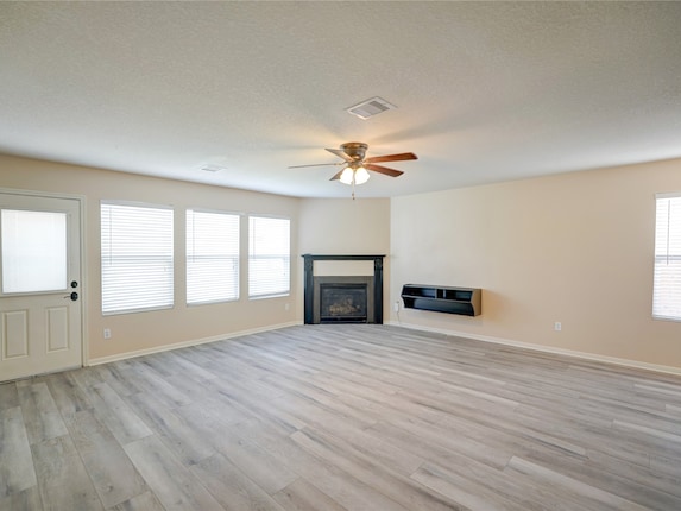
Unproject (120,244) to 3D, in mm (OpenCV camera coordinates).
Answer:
(-3038, -156, 4555)

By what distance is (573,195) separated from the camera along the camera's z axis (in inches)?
187

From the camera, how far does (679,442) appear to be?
8.56 ft

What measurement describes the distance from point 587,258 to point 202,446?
5.10 meters

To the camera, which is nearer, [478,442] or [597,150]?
[478,442]

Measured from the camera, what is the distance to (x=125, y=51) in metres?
1.82

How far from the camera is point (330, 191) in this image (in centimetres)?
599

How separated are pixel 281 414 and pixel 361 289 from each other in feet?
12.9

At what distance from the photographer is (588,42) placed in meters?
1.79

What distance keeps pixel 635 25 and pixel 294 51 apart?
66.8 inches

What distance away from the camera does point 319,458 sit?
2.37 metres

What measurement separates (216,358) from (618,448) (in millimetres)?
4256

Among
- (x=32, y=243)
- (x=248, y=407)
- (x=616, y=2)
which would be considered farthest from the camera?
(x=32, y=243)

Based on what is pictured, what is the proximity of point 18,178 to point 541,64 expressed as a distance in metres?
5.21

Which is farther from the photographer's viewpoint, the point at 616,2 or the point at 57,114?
the point at 57,114

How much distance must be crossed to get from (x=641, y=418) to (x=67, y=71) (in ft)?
16.6

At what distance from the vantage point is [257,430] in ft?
8.93

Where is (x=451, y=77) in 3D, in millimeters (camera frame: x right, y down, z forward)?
(687, -1111, 2117)

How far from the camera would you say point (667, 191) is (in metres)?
4.14

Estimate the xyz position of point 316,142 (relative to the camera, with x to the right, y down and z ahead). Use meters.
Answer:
(-0.24, -1.11, 3.29)

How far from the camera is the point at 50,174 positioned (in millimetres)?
3996

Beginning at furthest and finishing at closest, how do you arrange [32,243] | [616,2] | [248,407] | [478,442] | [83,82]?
1. [32,243]
2. [248,407]
3. [478,442]
4. [83,82]
5. [616,2]

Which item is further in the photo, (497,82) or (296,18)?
(497,82)
